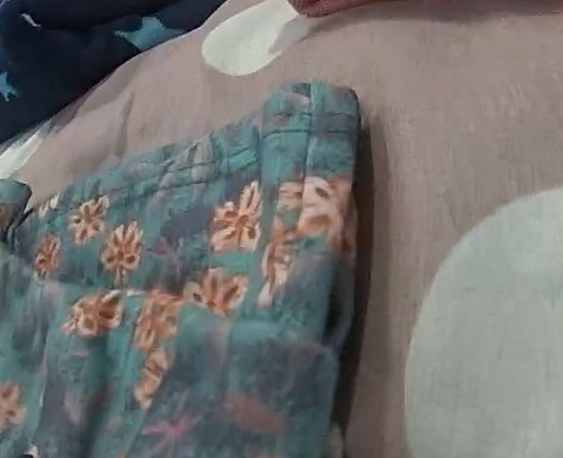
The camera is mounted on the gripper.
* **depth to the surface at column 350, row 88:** 15 cm
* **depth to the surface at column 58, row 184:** 25 cm
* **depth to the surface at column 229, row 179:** 14 cm
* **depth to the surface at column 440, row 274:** 10 cm
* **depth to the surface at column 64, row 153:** 26 cm
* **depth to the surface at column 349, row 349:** 10 cm
